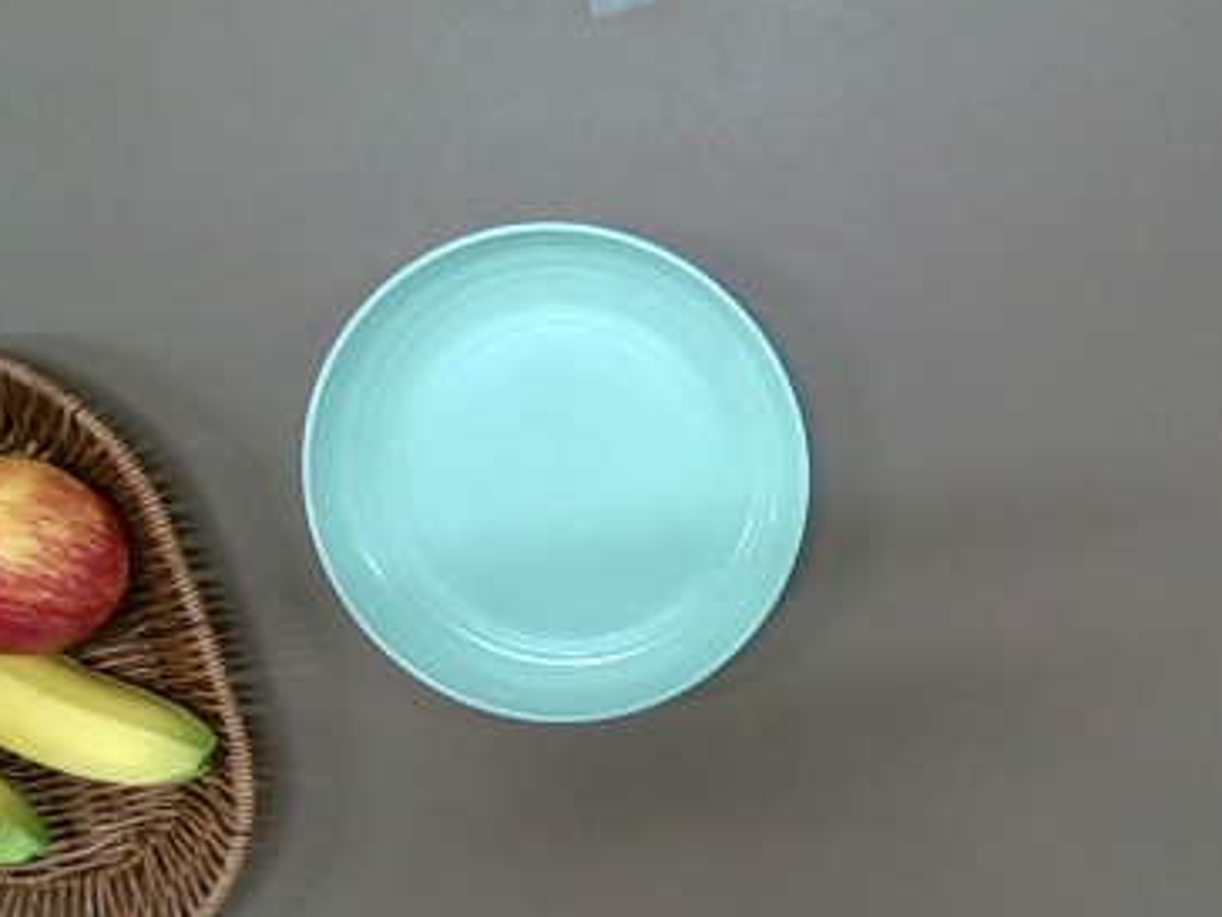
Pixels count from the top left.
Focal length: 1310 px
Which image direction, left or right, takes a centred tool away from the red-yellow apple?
Right.
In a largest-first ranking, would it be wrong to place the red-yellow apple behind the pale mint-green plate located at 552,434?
No.
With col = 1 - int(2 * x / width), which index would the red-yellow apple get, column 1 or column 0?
Column 1.
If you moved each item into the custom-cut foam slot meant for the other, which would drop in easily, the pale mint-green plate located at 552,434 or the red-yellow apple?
The red-yellow apple.
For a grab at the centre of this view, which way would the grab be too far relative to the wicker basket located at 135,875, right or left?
Right.
